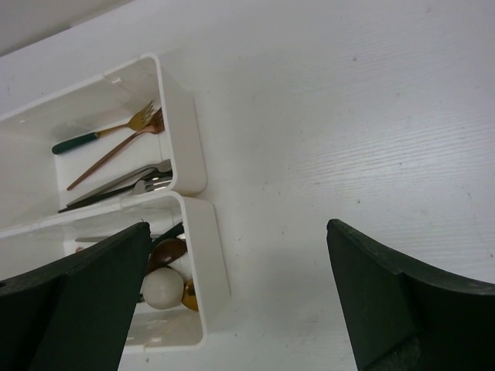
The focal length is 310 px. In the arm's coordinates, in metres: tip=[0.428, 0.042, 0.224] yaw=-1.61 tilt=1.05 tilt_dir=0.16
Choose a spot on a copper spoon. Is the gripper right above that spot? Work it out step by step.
Copper spoon: pixel (155, 127)
Where the gripper would land: (304, 228)
Error right in the picture ~ -0.178 m
Error up in the picture ~ 0.129 m
Picture right, in the arm's axes = (cos(yaw), sin(yaw)) = (cos(-1.61), sin(-1.61)) = (-0.039, -0.999)
Picture up, in the arm's axes = (-sin(yaw), cos(yaw)) = (0.999, -0.039)
Move = error right * picture right + error up * picture up = -0.178 * (-0.039, -0.999) + 0.129 * (0.999, -0.039) = (0.136, 0.173) m
Goal = tip + move = (0.428, 0.042) + (0.136, 0.173) = (0.564, 0.215) m
Distance to move = sqrt(0.136**2 + 0.173**2) = 0.220 m
Lined up (within 0.02 m)? 0.220 >= 0.02, so no
